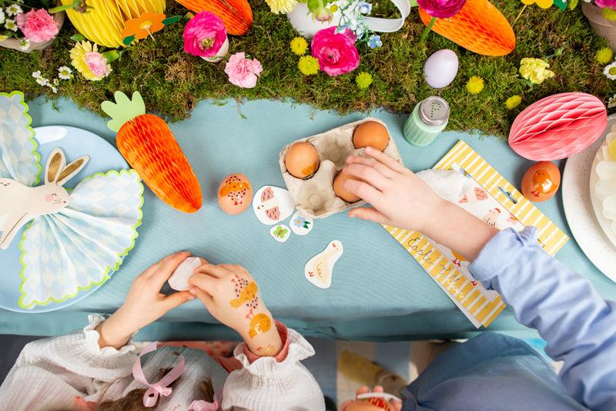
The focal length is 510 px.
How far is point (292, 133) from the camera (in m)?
0.681
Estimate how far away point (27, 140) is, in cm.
63.7
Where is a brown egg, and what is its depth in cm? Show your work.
Position in the image: (235, 193)
Endpoints: (230, 213), (239, 173)
Size in pixels = √((239 − 230)² + (213 − 173)²) = 41 px
Real size ≈ 5.2 cm
Depth = focal length × real size ÷ size in pixels = 510 × 5.2 ÷ 41 = 64.7 cm
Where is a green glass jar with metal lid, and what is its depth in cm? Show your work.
Position in the image: (426, 121)
Endpoints: (410, 143), (443, 99)
Size in pixels = √((443 − 410)² + (143 − 99)²) = 55 px
Real size ≈ 6.7 cm
Depth = focal length × real size ÷ size in pixels = 510 × 6.7 ÷ 55 = 62.1 cm
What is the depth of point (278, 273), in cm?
64.6
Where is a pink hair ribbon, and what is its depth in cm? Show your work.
Position in the image: (161, 382)
Endpoints: (154, 405), (157, 341)
Size in pixels = √((157 − 154)² + (405 − 341)²) = 64 px
Real size ≈ 7.6 cm
Depth = focal length × real size ÷ size in pixels = 510 × 7.6 ÷ 64 = 60.6 cm
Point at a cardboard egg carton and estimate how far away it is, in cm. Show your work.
Position in the image: (330, 165)
Endpoints: (296, 208), (373, 119)
Size in pixels = √((373 − 296)² + (208 − 119)²) = 118 px
Real size ≈ 15.1 cm
Depth = focal length × real size ÷ size in pixels = 510 × 15.1 ÷ 118 = 65.3 cm
